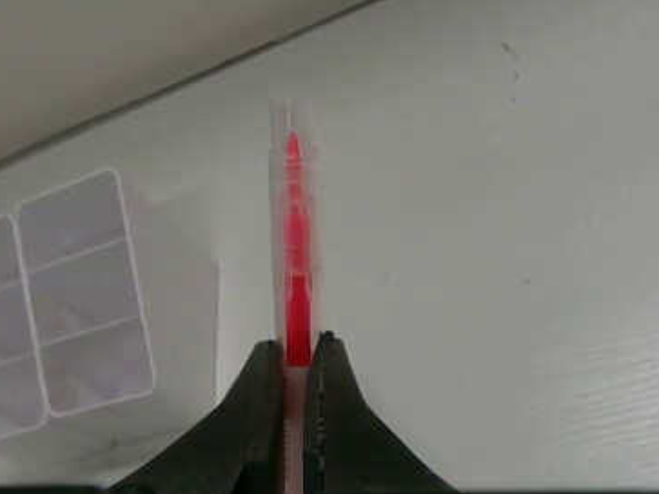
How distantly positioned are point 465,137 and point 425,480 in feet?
1.58

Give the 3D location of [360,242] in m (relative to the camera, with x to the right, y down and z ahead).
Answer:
(0.023, -0.003, 0.539)

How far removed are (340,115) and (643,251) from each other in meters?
0.28

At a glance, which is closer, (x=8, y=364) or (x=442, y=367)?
(x=442, y=367)

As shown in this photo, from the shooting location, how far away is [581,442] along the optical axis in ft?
1.30

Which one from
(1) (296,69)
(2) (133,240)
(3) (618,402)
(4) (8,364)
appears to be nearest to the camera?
(3) (618,402)

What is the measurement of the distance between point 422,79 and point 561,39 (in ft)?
0.37

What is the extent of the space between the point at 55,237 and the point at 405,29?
13.42 inches

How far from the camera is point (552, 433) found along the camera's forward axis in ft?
1.34

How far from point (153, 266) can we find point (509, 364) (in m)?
0.25

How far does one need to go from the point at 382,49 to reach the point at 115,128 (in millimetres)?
312

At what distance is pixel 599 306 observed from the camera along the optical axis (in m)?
0.43

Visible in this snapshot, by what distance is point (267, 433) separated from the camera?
0.307ft

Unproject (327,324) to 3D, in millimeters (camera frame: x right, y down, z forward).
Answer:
(-1, 56, 518)

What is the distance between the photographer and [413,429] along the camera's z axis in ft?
1.47

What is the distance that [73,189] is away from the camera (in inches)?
20.32

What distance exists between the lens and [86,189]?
51.5 centimetres

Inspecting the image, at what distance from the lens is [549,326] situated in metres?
0.44

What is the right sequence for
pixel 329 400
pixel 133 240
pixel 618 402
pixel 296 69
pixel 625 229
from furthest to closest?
pixel 296 69 > pixel 133 240 > pixel 625 229 > pixel 618 402 > pixel 329 400

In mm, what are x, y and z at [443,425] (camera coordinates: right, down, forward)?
(70, 110, 439)

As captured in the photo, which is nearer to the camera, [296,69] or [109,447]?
[109,447]

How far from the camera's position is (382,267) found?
51.9 centimetres
